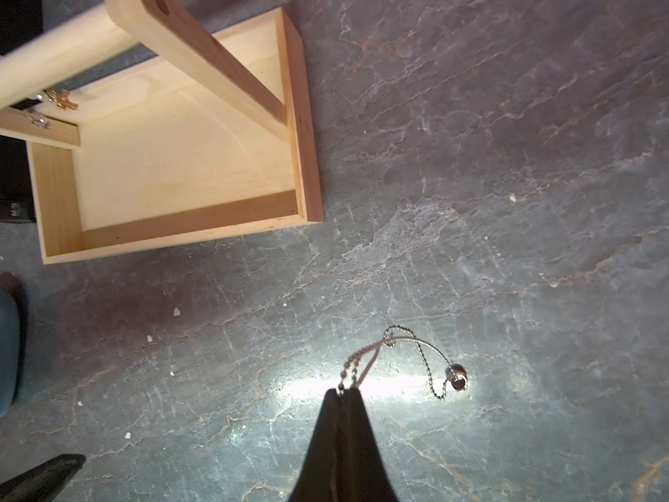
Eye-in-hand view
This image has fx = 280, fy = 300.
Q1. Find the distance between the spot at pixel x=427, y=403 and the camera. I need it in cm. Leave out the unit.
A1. 23.1

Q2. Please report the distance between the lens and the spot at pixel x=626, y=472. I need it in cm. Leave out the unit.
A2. 19.3

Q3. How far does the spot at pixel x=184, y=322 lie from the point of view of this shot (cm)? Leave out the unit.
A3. 30.0

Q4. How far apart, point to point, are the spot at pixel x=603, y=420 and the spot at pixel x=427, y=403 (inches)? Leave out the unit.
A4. 4.7

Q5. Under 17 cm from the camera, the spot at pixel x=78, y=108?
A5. no

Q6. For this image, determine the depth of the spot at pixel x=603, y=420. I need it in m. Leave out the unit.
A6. 0.195

